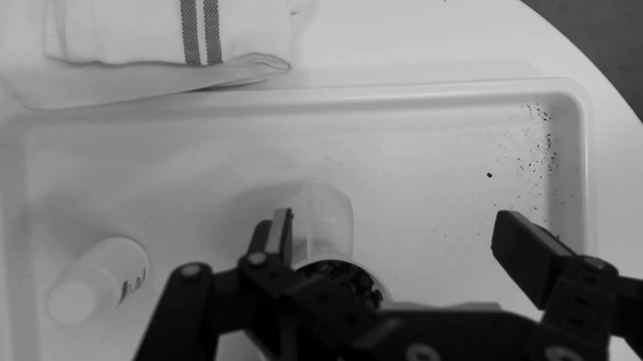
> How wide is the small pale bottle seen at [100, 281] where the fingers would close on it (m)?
roughly 0.040 meters
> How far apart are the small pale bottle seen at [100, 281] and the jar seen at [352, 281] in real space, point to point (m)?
roughly 0.151 meters
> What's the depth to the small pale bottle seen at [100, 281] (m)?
roughly 0.220 meters
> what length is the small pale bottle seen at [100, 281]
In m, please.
roughly 0.076 meters
